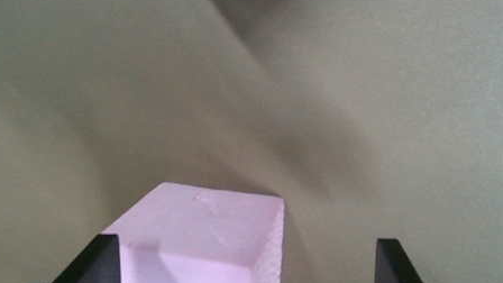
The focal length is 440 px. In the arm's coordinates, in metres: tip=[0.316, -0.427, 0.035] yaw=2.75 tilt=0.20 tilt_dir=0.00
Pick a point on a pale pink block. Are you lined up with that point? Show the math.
Pale pink block: at (194, 282)
Going straight down, the gripper lands at: (249, 260)
Gap right in the image ≈ -0.015 m
Gap up in the image ≈ -0.002 m
Image right, in the arm's axes = (cos(yaw), sin(yaw)) = (cos(2.75), sin(2.75)) = (-0.924, 0.382)
Image up, in the arm's axes = (-sin(yaw), cos(yaw)) = (-0.382, -0.924)
Move = gap right · image right + gap up · image up = -0.015 · (-0.924, 0.382) + (-0.002) · (-0.382, -0.924) = (0.015, -0.004) m
Target = tip + move = (0.316, -0.427) + (0.015, -0.004) = (0.331, -0.431) m
Distance to move = √(0.015² + (-0.004)²) = 0.016 m
Lined up (within 0.02 m)? 0.016 < 0.02, so yes
